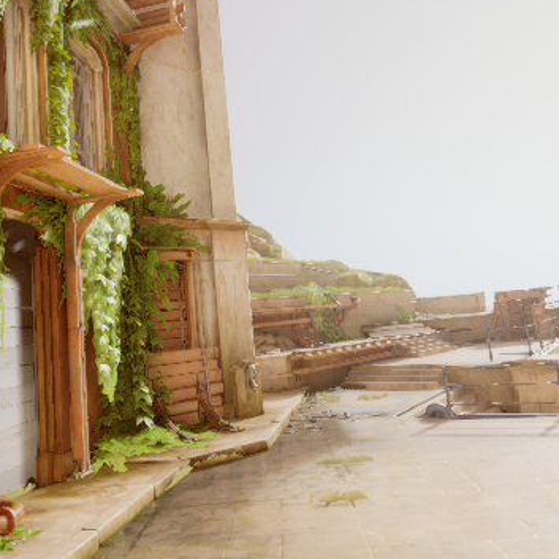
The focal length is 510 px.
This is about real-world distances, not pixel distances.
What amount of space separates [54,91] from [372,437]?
27.2 ft

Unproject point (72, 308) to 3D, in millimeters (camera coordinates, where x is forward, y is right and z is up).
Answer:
(8020, -3363, -448)

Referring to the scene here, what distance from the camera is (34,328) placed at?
762cm

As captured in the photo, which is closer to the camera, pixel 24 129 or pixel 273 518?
pixel 273 518

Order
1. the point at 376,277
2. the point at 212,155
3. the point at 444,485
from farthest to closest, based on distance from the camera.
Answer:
the point at 376,277 > the point at 212,155 > the point at 444,485

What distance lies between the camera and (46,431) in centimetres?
761

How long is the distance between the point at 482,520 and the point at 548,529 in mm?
613

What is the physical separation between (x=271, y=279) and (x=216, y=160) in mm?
9217

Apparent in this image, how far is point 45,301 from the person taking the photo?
776cm

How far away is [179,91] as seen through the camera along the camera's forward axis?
471 inches

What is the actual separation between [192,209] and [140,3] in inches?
188

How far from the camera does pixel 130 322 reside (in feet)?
31.6

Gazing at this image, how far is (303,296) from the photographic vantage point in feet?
65.6

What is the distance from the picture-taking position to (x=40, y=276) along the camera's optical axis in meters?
7.74

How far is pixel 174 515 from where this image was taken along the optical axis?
632 cm

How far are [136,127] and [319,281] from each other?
45.9ft

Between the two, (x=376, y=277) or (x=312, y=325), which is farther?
(x=376, y=277)

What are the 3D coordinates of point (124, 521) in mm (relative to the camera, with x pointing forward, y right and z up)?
(6078, -1868, -2877)

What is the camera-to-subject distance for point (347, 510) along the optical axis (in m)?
6.10

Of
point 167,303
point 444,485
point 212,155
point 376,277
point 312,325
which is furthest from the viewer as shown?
point 376,277

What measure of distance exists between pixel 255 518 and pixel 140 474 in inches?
95.2

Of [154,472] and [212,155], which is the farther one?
[212,155]

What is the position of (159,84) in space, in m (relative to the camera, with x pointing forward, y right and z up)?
(11.60, -2.86, 4.60)
